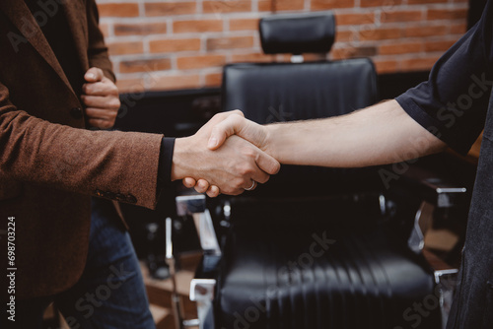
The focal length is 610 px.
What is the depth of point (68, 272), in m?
1.535
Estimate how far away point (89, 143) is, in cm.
141.7
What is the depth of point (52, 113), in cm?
147.0
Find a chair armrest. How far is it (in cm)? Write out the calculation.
Position in the image: (429, 199)
Edge pixels: (417, 252), (435, 174)
Apparent size = √((435 - 417)² + (252 - 174)²) = 80 px
Real size ≈ 25.3 cm
Depth = focal length × real size / apparent size = 610 × 25.3 / 80 = 192.9 cm
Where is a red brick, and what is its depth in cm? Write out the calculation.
Position in the image: (140, 29)
Edge pixels: (114, 30), (166, 28)
Apparent size = √((166 - 114)² + (30 - 28)²) = 52 px
Real size ≈ 20.7 cm
Depth = focal length × real size / apparent size = 610 × 20.7 / 52 = 242.8 cm
